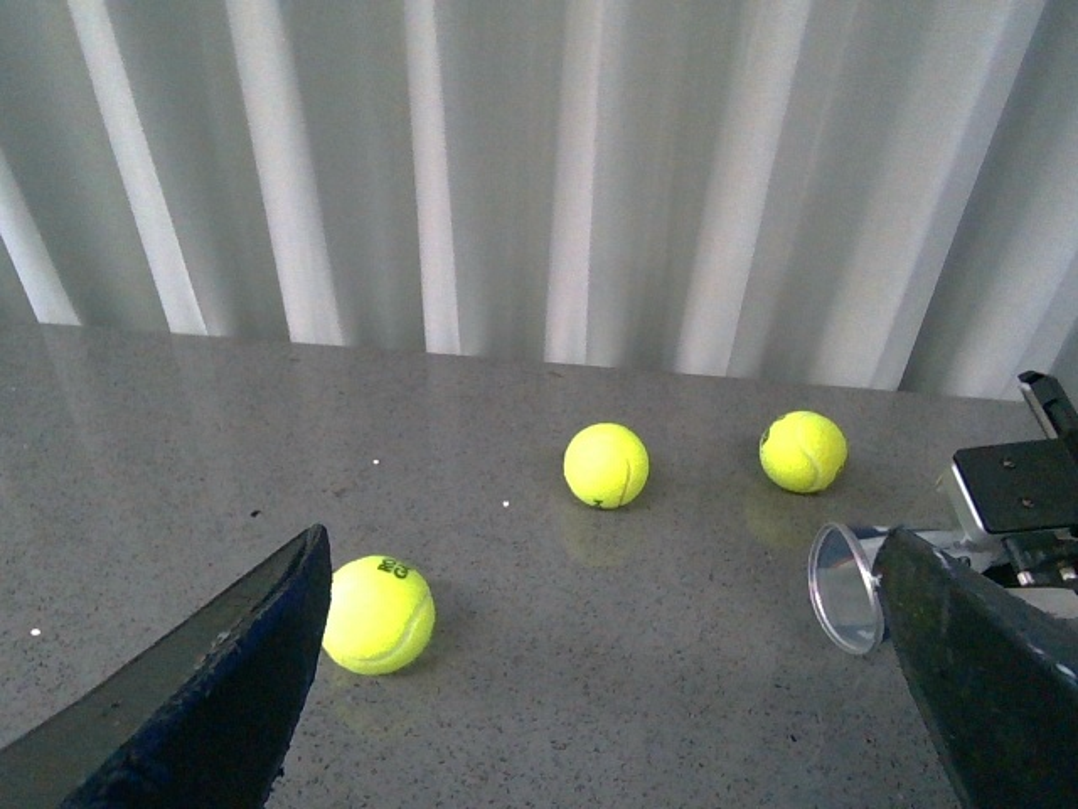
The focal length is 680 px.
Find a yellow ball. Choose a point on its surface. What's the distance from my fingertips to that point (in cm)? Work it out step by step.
Where the fingertips would meet: at (597, 556), depth: about 10.2 cm
Yellow ball: at (379, 622), depth: about 36.2 cm
Ahead = object depth - fingertip depth = 36.2 - 10.2 = 26.0 cm
Right of the fingertips: about -9.4 cm
Down from the fingertips: about 9.1 cm
Straight-line distance = sqrt(ahead^2 + right^2 + down^2) = sqrt(26.0^2 + (-9.4)^2 + 9.1^2) = 29.1 cm
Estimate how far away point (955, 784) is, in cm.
8.5
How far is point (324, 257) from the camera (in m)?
0.70
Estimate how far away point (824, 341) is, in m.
0.73
